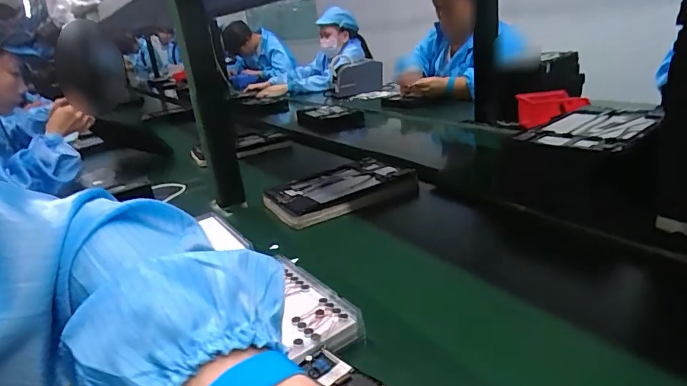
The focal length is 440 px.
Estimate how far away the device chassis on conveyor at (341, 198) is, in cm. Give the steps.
Edge pixels: (269, 210), (415, 170)
True span ≈ 28.3 cm
Span in pixels = √((415 − 269)² + (210 − 170)²) = 151 px
Depth = focal length × true span / span in pixels = 440 × 28.3 / 151 = 82.5 cm
